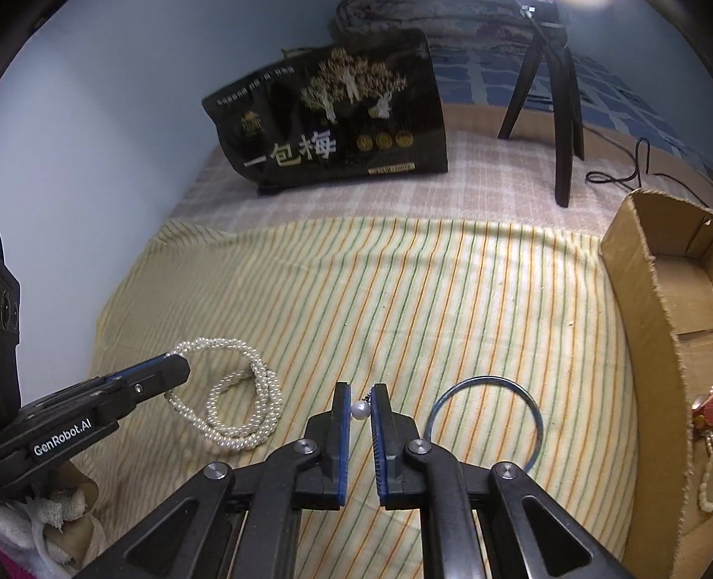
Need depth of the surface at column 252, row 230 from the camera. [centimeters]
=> 27.5 centimeters
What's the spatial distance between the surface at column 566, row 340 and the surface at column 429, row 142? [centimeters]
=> 20.3 centimeters
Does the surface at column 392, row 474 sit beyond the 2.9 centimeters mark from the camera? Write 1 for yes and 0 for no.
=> 1
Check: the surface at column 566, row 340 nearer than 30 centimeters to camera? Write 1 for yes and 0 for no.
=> 1
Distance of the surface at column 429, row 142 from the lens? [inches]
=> 9.3 inches
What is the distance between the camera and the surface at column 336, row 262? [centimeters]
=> 22.9 centimeters
